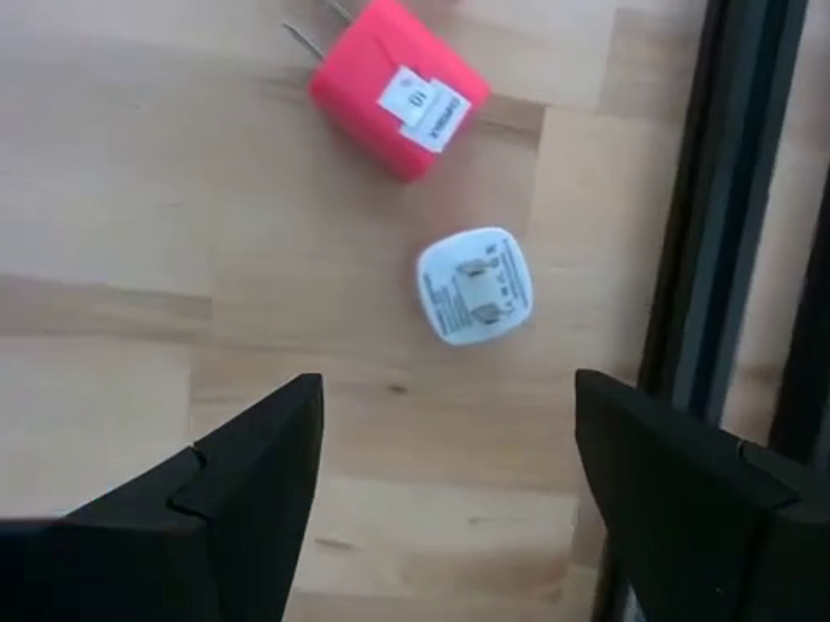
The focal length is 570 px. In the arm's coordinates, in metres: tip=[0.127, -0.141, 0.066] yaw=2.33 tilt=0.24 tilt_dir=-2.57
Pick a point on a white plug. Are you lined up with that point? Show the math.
White plug: pixel (476, 287)
Spot straight below the gripper: (428, 333)
Gap right in the image: about 0.010 m
Gap up in the image: about 0.018 m
Image right, in the arm's axes = (cos(yaw), sin(yaw)) = (cos(2.33), sin(2.33)) = (-0.688, 0.725)
Image up, in the arm's axes = (-sin(yaw), cos(yaw)) = (-0.725, -0.688)
Move = gap right * image right + gap up * image up = 0.010 * (-0.688, 0.725) + 0.018 * (-0.725, -0.688) = (-0.020, -0.005) m
New position = tip + move = (0.127, -0.141) + (-0.020, -0.005) = (0.107, -0.146) m
Length of the move = sqrt((-0.020)^2 + (-0.005)^2) = 0.021 m
Lined up (within 0.02 m)? 0.021 >= 0.02, so no
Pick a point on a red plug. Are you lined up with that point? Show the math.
Red plug: pixel (398, 87)
Spot straight below the gripper: (428, 333)
Gap right in the image: about -0.010 m
Gap up in the image: about 0.070 m
Image right, in the arm's axes = (cos(yaw), sin(yaw)) = (cos(2.33), sin(2.33)) = (-0.688, 0.725)
Image up, in the arm's axes = (-sin(yaw), cos(yaw)) = (-0.725, -0.688)
Move = gap right * image right + gap up * image up = -0.010 * (-0.688, 0.725) + 0.070 * (-0.725, -0.688) = (-0.044, -0.055) m
New position = tip + move = (0.127, -0.141) + (-0.044, -0.055) = (0.083, -0.196) m
Length of the move = sqrt((-0.044)^2 + (-0.055)^2) = 0.070 m
Lined up (within 0.02 m)? 0.070 >= 0.02, so no
